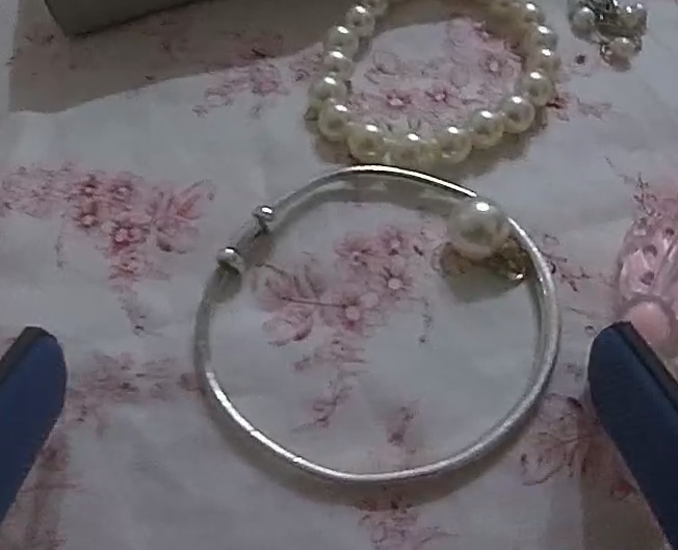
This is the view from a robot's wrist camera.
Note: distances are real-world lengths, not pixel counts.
1. Between pixel <119, 11> and pixel <537, 280>, how far is it? Answer in a sentence.
The actual distance between pixel <537, 280> and pixel <119, 11> is close to 139 mm.
2. Tell me the distance between pixel <499, 148> and pixel <281, 114>. Answer in a sentence.
Pixel <499, 148> and pixel <281, 114> are 54 mm apart.
3. Estimate the distance from the camera to pixel <281, 114>. Answer in a sentence.
The distance between the camera and pixel <281, 114> comes out to 154 mm.
